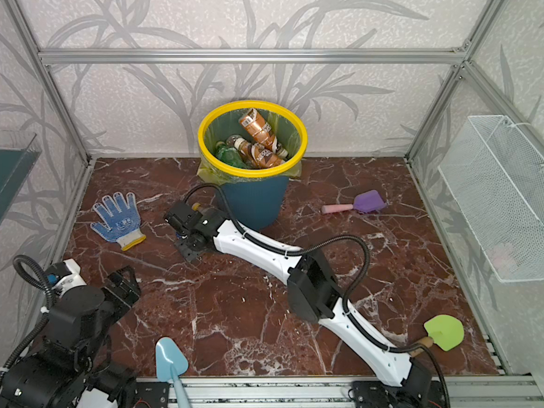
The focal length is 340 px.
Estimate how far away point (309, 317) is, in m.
0.642
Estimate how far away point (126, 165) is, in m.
1.225
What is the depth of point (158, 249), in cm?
100.5
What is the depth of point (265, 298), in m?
0.906
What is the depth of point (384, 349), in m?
0.651
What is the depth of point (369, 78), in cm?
106.2
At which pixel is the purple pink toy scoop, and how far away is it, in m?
(367, 202), 1.102 m
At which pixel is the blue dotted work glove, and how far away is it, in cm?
(123, 226), 104.5 cm
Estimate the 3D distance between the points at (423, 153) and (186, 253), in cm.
92.1
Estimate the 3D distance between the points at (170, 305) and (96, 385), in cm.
27.5
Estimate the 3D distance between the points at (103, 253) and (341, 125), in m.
0.880
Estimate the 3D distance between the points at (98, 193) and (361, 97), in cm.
91.8
